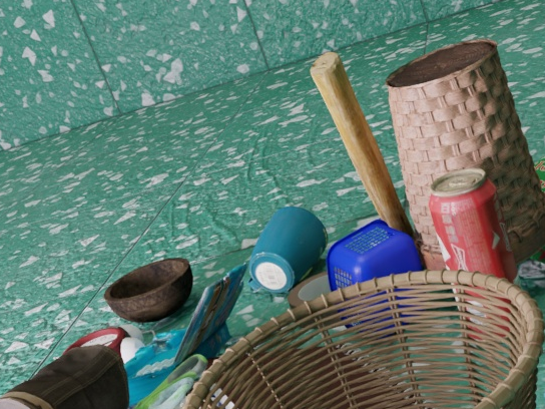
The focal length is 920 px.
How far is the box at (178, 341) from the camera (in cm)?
100.4
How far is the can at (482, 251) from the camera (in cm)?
90.0
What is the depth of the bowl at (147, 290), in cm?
124.7
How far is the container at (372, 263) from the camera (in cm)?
99.5
